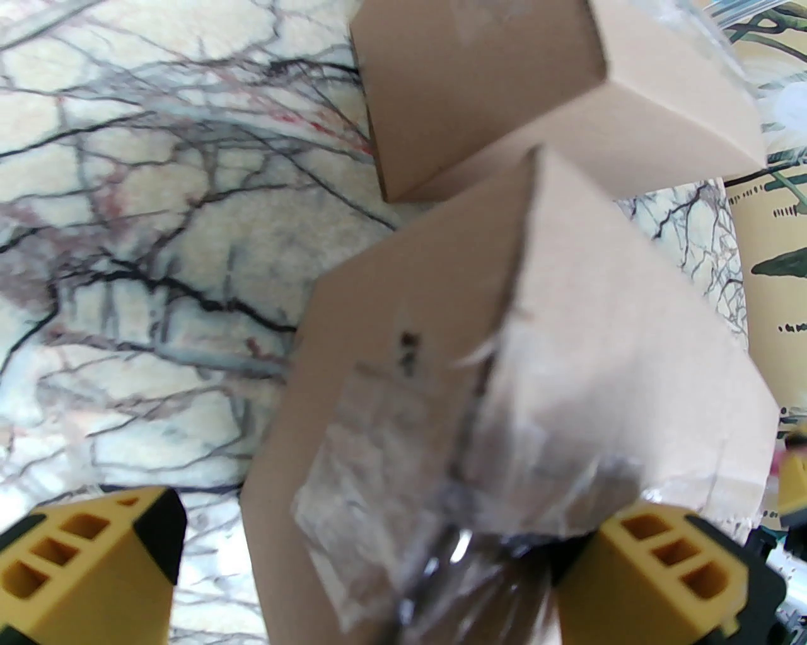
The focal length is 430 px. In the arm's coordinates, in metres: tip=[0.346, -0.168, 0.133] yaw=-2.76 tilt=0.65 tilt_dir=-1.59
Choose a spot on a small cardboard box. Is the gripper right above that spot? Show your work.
Small cardboard box: pixel (469, 84)
Where the gripper would land: (277, 426)
Offset right in the picture ~ 0.058 m
Offset up in the picture ~ 0.142 m
Picture right, in the arm's axes = (cos(yaw), sin(yaw)) = (cos(-2.76), sin(-2.76)) = (-0.928, -0.372)
Picture up, in the arm's axes = (-sin(yaw), cos(yaw)) = (0.372, -0.928)
Move = offset right * picture right + offset up * picture up = 0.058 * (-0.928, -0.372) + 0.142 * (0.372, -0.928) = (-0.001, -0.153) m
Goal = tip + move = (0.346, -0.168) + (-0.001, -0.153) = (0.345, -0.321) m
Length of the move = sqrt((-0.001)**2 + (-0.153)**2) = 0.153 m
Lined up (within 0.02 m)? 0.153 >= 0.02, so no
